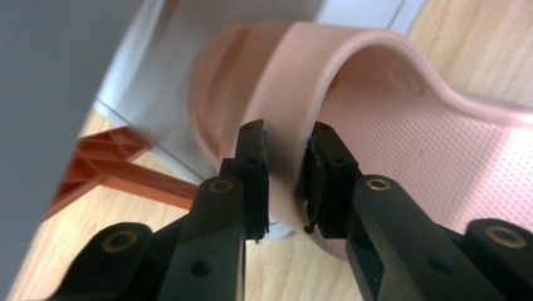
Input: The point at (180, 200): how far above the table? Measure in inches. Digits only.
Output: 2.0
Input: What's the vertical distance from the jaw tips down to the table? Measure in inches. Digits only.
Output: 3.2
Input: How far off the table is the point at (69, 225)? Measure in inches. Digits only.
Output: 0.0
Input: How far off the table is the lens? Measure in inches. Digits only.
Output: 7.1
